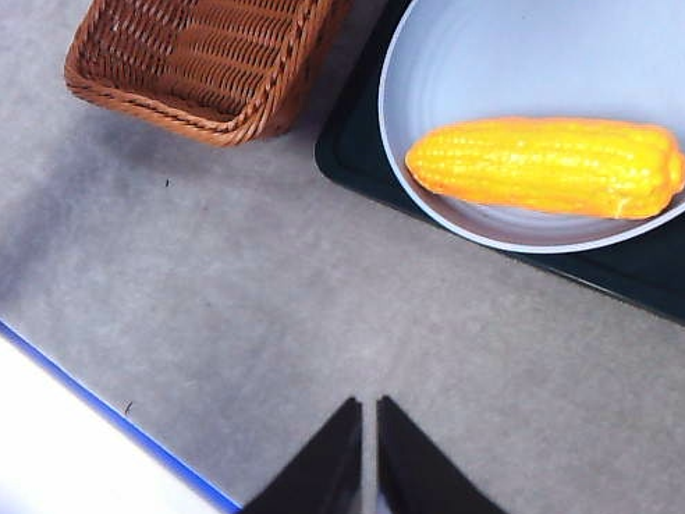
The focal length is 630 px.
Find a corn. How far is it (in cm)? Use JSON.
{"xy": [547, 166], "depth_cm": 28.9}
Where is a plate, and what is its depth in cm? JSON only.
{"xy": [577, 14], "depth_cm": 34.4}
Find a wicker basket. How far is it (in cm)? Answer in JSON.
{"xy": [209, 59], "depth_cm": 45.0}
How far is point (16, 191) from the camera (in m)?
0.52
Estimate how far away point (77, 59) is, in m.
0.44
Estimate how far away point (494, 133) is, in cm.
31.0
